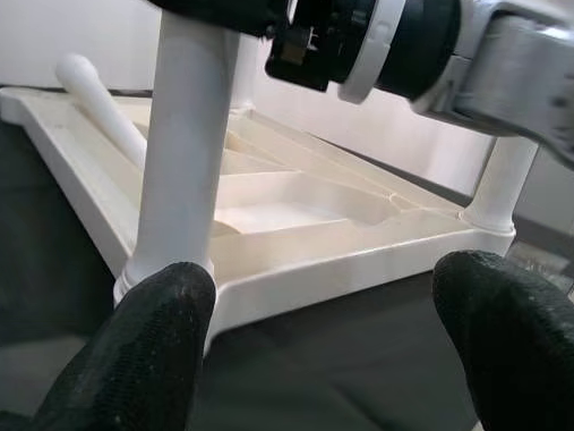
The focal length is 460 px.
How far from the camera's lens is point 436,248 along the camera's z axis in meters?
0.427

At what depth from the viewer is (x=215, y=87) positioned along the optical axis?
0.224 metres

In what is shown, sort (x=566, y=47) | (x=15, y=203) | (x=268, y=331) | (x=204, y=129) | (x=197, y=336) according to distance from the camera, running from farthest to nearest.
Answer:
(x=15, y=203) → (x=268, y=331) → (x=204, y=129) → (x=566, y=47) → (x=197, y=336)

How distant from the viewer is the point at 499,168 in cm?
45.2

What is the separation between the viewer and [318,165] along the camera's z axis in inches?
22.30

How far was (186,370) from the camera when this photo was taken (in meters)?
0.081

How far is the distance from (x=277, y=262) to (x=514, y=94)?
18.0 centimetres

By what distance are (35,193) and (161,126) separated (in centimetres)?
23.7

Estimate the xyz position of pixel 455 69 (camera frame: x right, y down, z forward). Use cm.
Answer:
(7.3, -6.3, 19.9)

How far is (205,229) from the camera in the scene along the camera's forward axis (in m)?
0.262

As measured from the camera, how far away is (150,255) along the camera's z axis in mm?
260

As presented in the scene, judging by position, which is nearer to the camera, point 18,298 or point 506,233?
point 18,298

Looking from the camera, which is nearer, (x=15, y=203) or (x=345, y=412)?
(x=345, y=412)

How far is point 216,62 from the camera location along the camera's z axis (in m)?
0.218

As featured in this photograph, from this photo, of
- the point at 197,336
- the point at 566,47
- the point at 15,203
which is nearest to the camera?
the point at 197,336

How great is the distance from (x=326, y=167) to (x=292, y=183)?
78 mm

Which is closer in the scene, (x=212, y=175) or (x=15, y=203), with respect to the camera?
(x=212, y=175)

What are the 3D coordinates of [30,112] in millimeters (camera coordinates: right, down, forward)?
(-288, -115, 523)

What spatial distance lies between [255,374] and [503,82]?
19.6 cm

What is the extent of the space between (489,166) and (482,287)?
0.421 metres

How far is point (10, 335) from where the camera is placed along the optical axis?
0.250m

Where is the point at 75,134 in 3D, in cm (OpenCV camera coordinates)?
(-22.8, -8.7, 50.2)

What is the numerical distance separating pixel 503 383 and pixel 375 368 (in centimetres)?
22.6
